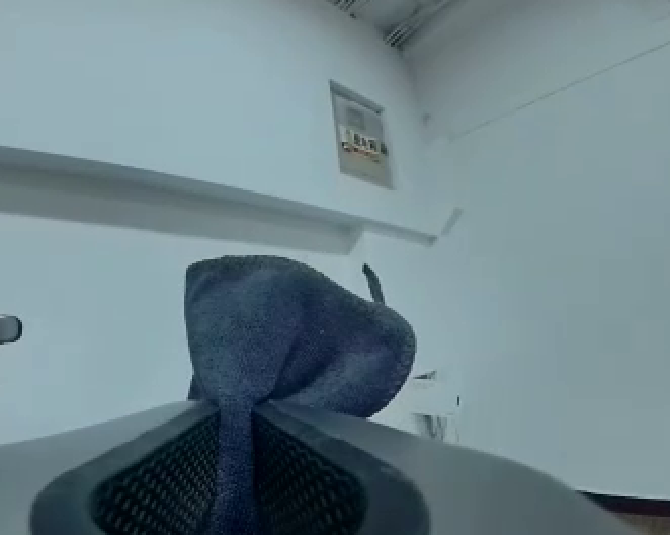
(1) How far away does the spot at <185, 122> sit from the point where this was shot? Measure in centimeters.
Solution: 90.0 cm
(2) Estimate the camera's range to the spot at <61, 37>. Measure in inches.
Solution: 23.2 in
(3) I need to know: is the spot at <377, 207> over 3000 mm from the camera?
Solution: No
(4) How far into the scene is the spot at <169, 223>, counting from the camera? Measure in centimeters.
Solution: 97.3 cm
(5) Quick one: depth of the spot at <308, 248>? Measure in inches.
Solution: 56.5 in
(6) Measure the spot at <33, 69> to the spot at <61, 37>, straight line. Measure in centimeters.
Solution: 18.1 cm
